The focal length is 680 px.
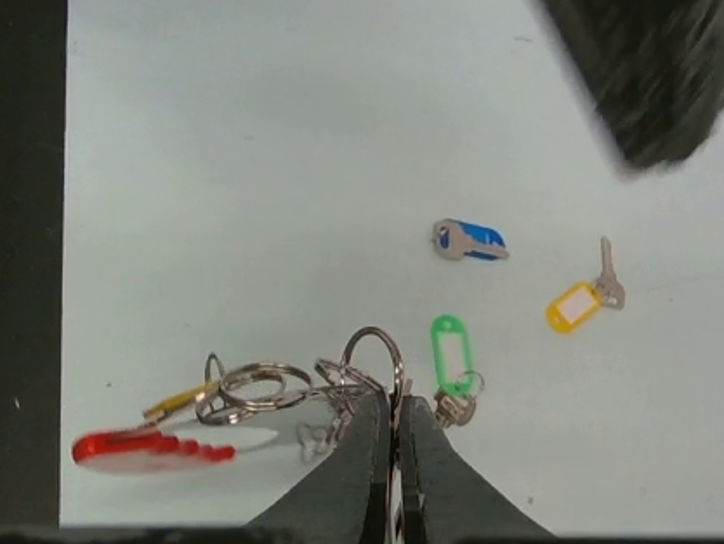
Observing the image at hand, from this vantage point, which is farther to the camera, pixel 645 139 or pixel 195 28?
pixel 195 28

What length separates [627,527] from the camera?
0.398 metres

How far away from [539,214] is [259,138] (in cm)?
19.2

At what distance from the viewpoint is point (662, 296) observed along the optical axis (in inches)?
18.80

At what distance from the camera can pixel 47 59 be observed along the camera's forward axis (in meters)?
0.380

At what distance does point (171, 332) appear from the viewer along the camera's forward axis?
1.133 feet

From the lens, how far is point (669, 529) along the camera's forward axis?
0.408 m

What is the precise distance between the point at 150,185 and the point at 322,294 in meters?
0.107

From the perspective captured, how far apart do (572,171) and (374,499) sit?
1.443 ft

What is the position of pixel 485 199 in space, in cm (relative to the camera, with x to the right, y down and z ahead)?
(8.1, -4.7, 44.9)

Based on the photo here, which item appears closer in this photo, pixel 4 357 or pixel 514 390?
pixel 4 357

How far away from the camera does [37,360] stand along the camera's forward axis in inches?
12.70

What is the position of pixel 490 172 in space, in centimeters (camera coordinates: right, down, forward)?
(8.7, -6.6, 45.9)

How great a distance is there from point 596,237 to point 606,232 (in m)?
0.011

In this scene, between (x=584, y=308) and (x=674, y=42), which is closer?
(x=674, y=42)

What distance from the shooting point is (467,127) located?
0.466 m

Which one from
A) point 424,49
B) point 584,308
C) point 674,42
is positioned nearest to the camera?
point 674,42

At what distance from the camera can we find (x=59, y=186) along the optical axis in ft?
1.174

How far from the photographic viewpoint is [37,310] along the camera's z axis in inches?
13.07

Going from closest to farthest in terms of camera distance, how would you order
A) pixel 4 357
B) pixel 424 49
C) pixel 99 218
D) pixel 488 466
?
pixel 4 357 < pixel 99 218 < pixel 488 466 < pixel 424 49

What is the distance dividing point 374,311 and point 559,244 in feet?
0.496

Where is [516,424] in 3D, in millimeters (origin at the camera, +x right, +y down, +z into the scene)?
(93, 92, 396)

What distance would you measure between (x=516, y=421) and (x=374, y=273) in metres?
0.122
